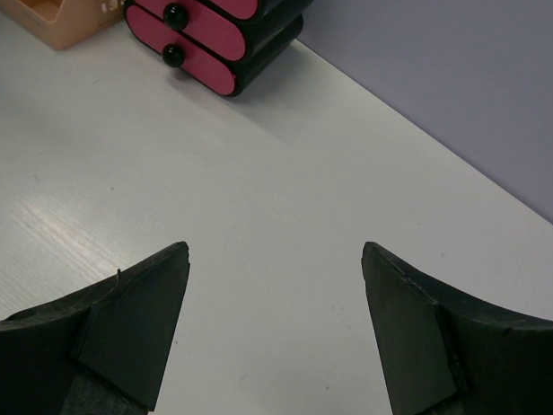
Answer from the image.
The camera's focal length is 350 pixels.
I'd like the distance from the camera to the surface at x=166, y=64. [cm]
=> Approximately 51cm
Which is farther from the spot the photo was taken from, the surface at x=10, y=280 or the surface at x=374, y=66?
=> The surface at x=374, y=66
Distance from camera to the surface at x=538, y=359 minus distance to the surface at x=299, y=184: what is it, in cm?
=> Approximately -43cm
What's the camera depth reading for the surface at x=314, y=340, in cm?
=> Approximately 39cm
